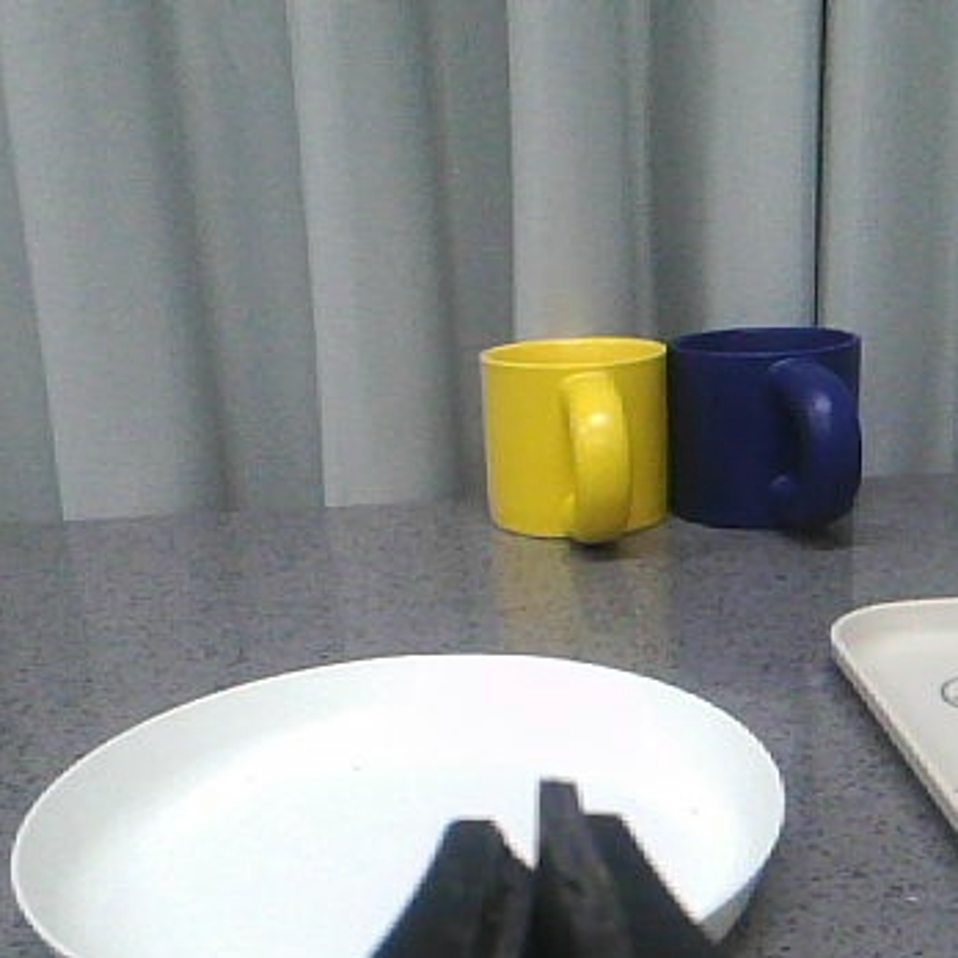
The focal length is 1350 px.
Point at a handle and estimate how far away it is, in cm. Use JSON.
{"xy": [816, 494], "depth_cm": 58.6}
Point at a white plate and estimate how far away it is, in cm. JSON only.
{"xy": [224, 860], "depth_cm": 35.0}
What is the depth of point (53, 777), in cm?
41.0
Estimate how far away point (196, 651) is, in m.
0.51
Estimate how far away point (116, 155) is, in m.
0.66
